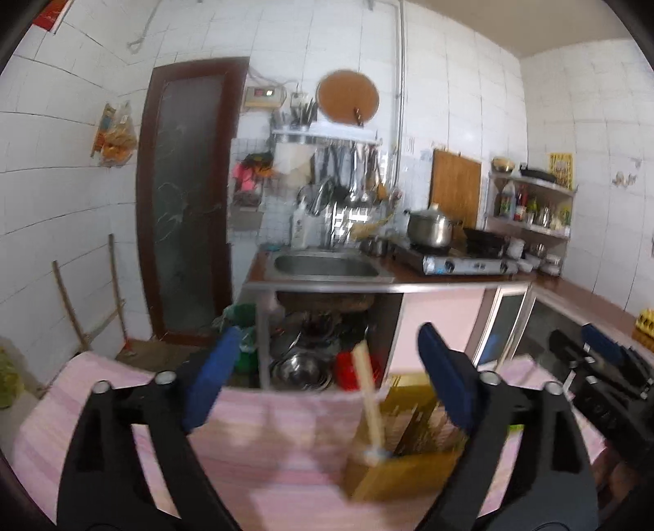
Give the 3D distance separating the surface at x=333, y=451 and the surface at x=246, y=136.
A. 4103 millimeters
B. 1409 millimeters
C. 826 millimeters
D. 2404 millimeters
B. 1409 millimeters
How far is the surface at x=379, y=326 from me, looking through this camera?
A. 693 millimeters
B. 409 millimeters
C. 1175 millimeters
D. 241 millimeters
C. 1175 millimeters
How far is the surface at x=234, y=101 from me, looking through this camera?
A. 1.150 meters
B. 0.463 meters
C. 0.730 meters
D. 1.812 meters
A. 1.150 meters
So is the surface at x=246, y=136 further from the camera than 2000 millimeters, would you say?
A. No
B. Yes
A. No
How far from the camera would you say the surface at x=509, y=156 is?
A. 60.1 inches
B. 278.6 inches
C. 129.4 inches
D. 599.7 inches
A. 60.1 inches
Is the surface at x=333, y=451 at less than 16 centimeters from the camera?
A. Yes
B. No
B. No
